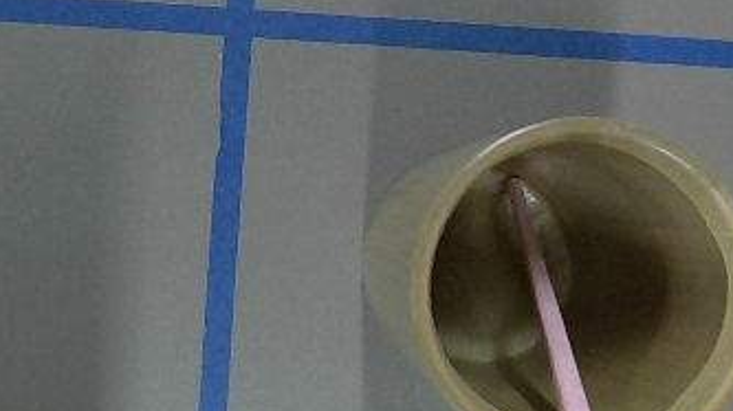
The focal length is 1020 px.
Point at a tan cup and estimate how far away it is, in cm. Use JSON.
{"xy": [648, 240], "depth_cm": 28.2}
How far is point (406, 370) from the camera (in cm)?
36.0
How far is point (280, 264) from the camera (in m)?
0.358
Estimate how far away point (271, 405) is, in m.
0.358
